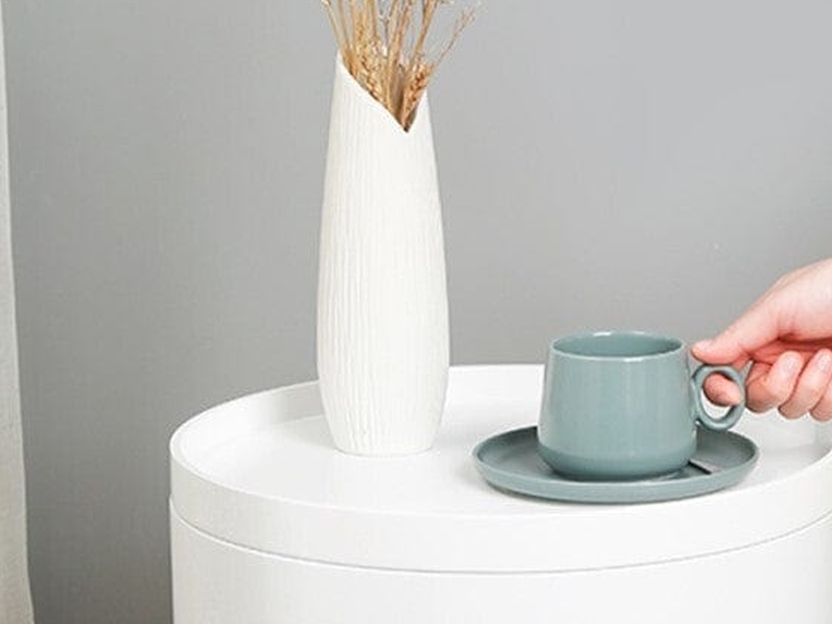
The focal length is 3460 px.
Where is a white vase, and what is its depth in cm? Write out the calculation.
Pixel: (382, 280)
Endpoints: (337, 59), (388, 454)
Size in pixels = sqrt((388 - 337)^2 + (454 - 59)^2) = 398 px
Real size: about 22.7 cm
Distance from the camera = focal length * real size / size in pixels = 3460 * 22.7 / 398 = 197.3 cm
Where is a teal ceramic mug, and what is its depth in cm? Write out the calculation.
Pixel: (626, 406)
Endpoints: (539, 412), (744, 397)
Size in pixels = sqrt((744 - 539)^2 + (412 - 397)^2) = 206 px
Real size: about 11.3 cm
Distance from the camera = focal length * real size / size in pixels = 3460 * 11.3 / 206 = 189.8 cm
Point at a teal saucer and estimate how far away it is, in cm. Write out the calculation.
Pixel: (546, 484)
Endpoints: (481, 472), (750, 469)
Size in pixels = sqrt((750 - 481)^2 + (472 - 469)^2) = 269 px
Real size: about 15.0 cm
Distance from the camera = focal length * real size / size in pixels = 3460 * 15.0 / 269 = 192.9 cm
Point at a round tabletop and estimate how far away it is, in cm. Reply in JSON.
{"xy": [451, 497], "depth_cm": 191.2}
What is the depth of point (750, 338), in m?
1.95
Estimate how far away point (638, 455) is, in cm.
189.7
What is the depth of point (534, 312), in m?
2.41
